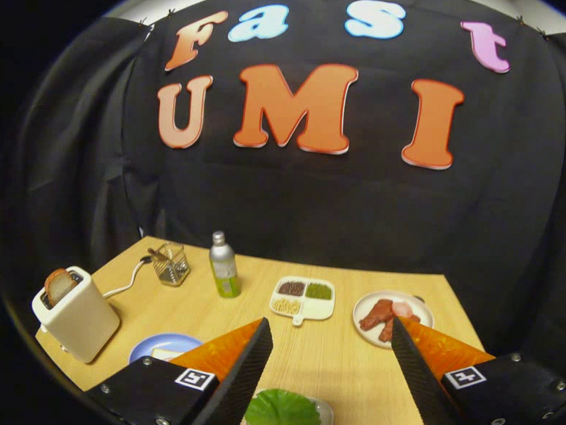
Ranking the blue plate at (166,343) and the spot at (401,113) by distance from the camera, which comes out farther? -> The spot at (401,113).
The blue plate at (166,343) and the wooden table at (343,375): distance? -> Roughly 35.1 centimeters.
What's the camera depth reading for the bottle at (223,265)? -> Roughly 52.7 centimeters.
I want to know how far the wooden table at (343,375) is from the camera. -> Roughly 31.4 centimeters.
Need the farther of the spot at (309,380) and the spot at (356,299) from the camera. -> The spot at (356,299).
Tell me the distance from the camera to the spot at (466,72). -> Roughly 43.1 centimeters.
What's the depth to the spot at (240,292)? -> Roughly 56.8 centimeters.
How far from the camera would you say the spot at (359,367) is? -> Roughly 32.6 centimeters.
